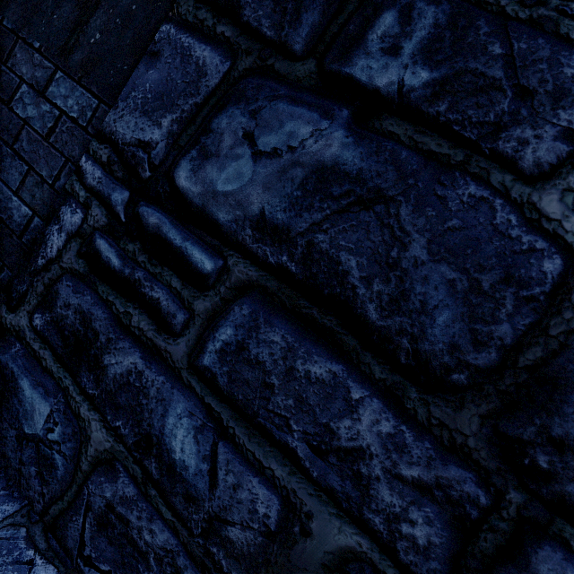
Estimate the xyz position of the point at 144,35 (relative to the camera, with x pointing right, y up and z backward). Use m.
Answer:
(-0.60, 1.06, -1.21)

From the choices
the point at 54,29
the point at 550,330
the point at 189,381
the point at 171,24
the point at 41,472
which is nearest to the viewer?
the point at 550,330

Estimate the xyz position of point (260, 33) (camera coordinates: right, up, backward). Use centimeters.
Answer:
(-10, 92, -104)

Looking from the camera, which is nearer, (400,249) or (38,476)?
(400,249)

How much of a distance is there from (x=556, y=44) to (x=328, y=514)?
1.56 meters

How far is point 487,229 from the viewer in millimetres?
842

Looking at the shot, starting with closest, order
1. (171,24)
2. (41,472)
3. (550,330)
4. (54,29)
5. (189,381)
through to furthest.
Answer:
(550,330)
(189,381)
(171,24)
(41,472)
(54,29)

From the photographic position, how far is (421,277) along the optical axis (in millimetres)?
882

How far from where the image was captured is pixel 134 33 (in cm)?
123

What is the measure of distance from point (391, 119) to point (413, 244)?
16.1 inches

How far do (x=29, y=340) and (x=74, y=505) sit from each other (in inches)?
28.4

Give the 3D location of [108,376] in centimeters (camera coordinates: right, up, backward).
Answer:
(-72, -36, -116)

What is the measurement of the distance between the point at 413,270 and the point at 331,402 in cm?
50

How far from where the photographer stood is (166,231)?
1114 millimetres

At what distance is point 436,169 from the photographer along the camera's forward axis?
0.88 meters

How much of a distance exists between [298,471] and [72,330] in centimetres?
107

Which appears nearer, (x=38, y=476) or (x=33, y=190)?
(x=38, y=476)

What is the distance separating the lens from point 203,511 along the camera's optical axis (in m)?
1.04

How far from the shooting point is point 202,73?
43.2 inches

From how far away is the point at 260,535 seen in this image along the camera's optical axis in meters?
0.98

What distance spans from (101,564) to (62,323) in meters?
0.98

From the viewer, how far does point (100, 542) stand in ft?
3.76
